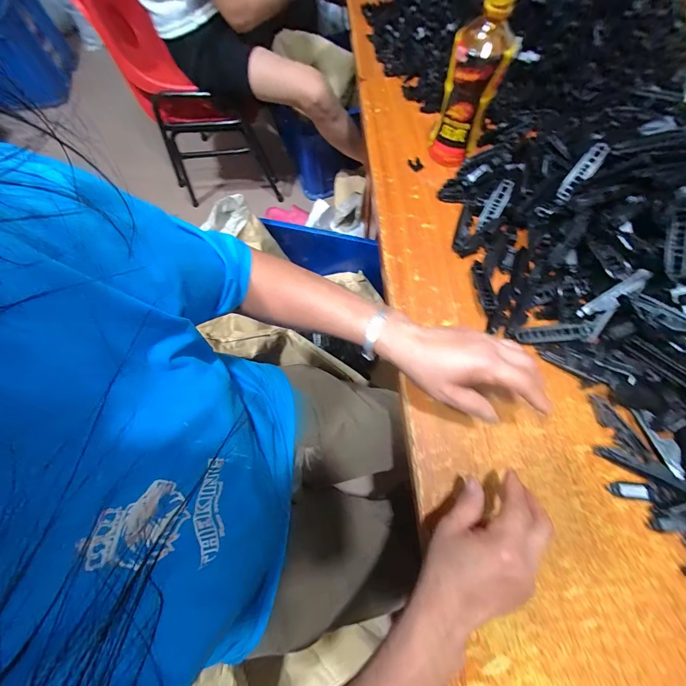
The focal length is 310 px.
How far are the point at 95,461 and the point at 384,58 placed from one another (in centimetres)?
76.3

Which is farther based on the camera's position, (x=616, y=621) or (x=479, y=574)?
(x=616, y=621)

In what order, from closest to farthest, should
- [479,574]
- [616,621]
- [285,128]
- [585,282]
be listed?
[479,574] < [616,621] < [585,282] < [285,128]

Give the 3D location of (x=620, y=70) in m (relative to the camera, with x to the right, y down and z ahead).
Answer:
(0.442, -0.435, 0.493)

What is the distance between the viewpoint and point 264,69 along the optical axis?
755 mm

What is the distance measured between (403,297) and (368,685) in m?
0.38

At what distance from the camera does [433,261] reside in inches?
17.56

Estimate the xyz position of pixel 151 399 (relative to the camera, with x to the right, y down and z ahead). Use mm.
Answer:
(-145, 43, 234)

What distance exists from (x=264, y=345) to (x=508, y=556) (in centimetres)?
57.7

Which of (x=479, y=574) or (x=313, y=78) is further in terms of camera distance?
(x=313, y=78)

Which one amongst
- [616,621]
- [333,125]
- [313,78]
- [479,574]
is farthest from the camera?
[333,125]

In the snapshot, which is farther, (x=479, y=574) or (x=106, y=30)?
(x=106, y=30)

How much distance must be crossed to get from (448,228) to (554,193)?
0.14 m

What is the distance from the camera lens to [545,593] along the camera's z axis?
310 mm

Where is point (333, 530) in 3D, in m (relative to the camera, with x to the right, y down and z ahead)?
(-0.016, 0.296, 0.488)

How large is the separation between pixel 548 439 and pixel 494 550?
17.6 cm

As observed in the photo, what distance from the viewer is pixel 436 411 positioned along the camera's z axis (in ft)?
1.23

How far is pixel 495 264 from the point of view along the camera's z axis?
0.43 meters

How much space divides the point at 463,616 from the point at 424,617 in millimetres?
30

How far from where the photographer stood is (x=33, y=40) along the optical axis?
1.47 metres

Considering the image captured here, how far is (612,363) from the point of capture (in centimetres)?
35.0

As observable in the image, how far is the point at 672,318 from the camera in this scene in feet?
1.07

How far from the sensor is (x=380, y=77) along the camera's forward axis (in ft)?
1.88
